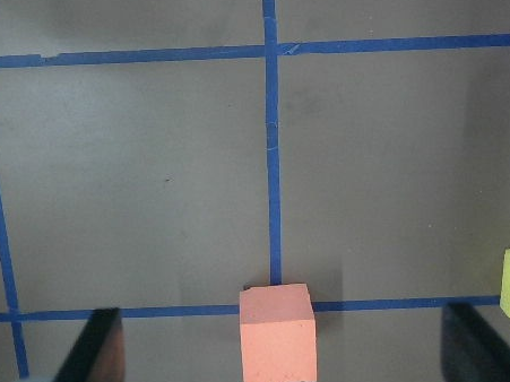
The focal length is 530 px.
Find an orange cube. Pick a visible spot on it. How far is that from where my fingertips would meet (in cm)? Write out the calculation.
Where the fingertips would meet: pixel (278, 317), depth: about 16.0 cm
Orange cube: pixel (276, 313), depth: about 44.0 cm
Forward = object depth - fingertip depth = 44.0 - 16.0 = 28.0 cm
Right of the fingertips: about 1.9 cm
Down from the fingertips: about 9.8 cm
Distance = sqrt(forward^2 + right^2 + down^2) = sqrt(28.0^2 + 1.9^2 + 9.8^2) = 29.7 cm
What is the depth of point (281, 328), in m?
0.428
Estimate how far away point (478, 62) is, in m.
0.436
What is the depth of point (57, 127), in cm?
45.2
